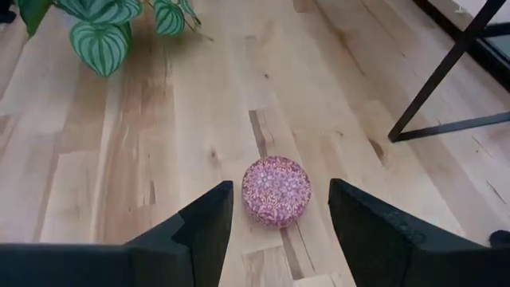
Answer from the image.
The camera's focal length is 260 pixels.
which way in the cam pic up or down so the jaws face the small round pink patterned tin at pixel <276, 190>
a) down b) up
a) down
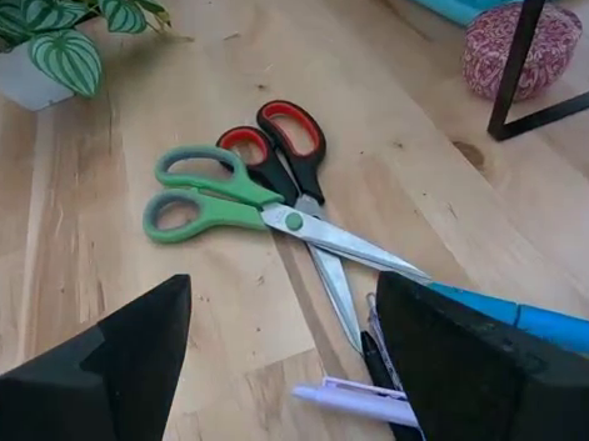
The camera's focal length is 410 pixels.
which way in the cam pic up or down so the jaws face the red-and-white ball at pixel <552, 54>
a) down b) up
b) up
